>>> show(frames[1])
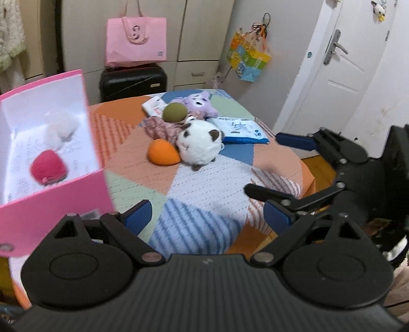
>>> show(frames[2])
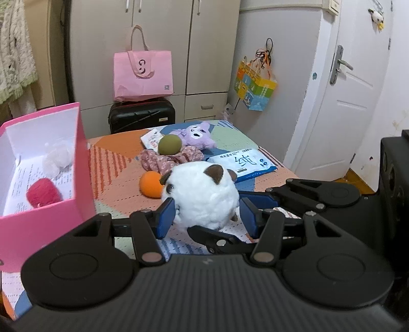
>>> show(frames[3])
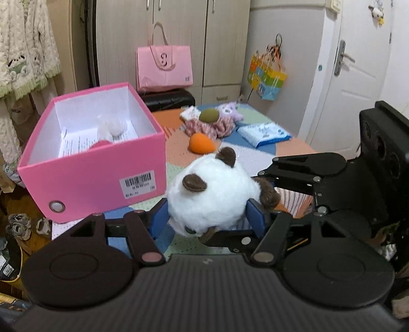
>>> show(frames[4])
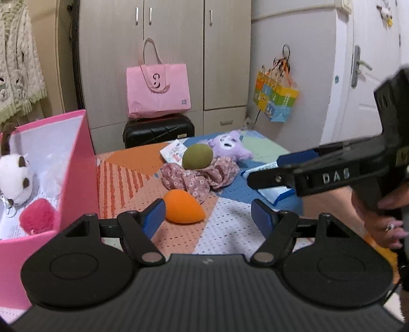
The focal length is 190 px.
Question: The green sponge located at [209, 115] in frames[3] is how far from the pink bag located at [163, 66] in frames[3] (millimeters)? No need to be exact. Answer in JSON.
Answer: {"result_mm": 731}

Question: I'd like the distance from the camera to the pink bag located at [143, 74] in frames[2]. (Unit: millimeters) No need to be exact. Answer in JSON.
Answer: {"result_mm": 880}

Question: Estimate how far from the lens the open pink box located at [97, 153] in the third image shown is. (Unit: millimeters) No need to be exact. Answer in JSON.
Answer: {"result_mm": 192}

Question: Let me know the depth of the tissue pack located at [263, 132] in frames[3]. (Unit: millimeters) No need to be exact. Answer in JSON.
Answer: {"result_mm": 445}

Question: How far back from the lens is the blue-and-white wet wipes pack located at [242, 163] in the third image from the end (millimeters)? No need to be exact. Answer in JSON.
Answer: {"result_mm": 362}

